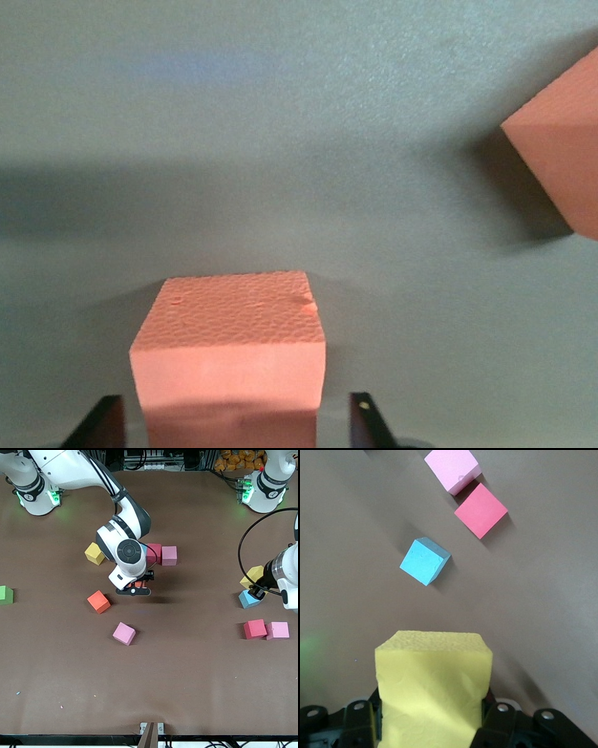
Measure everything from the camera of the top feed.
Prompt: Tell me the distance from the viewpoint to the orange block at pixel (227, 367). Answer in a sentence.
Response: Measured from the camera, the orange block at pixel (227, 367) is 12 centimeters away.

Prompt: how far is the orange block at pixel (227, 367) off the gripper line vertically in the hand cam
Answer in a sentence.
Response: Aligning the fingers with the orange block at pixel (227, 367), as seen in the wrist camera, takes a vertical move of 3 centimeters up.

